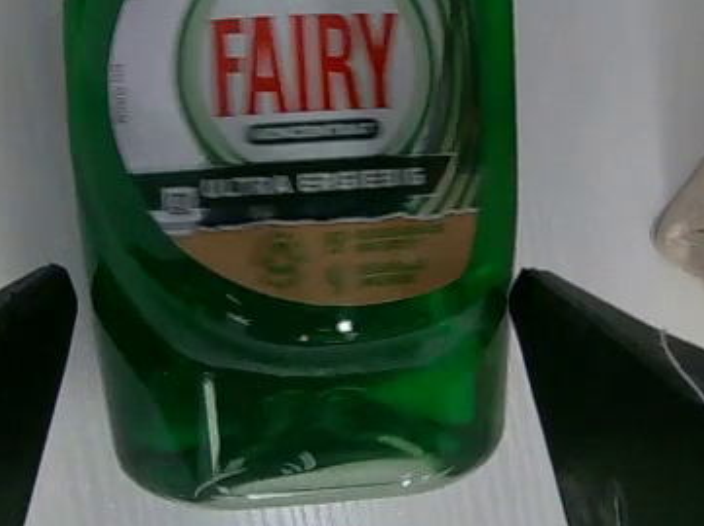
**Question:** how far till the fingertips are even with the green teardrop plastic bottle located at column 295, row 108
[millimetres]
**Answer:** It's 11 mm.

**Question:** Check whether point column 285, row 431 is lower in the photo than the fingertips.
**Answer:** Yes.

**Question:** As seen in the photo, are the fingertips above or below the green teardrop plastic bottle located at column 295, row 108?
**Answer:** In the photo, the fingertips are below the green teardrop plastic bottle located at column 295, row 108.

